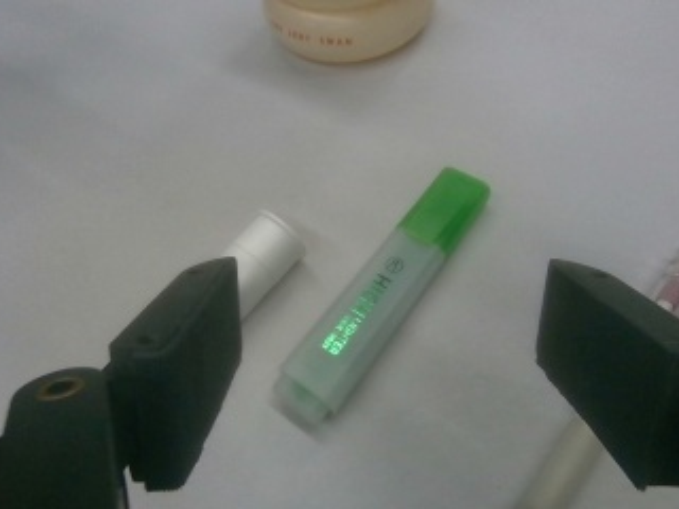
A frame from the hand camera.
[request] depth from camera for the tube @ (264, 255)
[reply] 17.8 cm
[request] Find the depth of the highlighter @ (380, 291).
[reply] 17.3 cm
[request] What depth would a depth sensor at the camera report for pixel (612, 329)?
[reply] 7.7 cm
[request] In terms of distance from the camera, does pixel (599, 164) exceed pixel (667, 259)? Write 1 for yes and 0 for no.
[reply] 1
[request] Compute the depth of pixel (395, 211) in camera coordinates.
[reply] 20.9 cm
[request] Is pixel (51, 336) at a shallower depth than pixel (349, 355)? Write 1 for yes and 0 for no.
[reply] 0
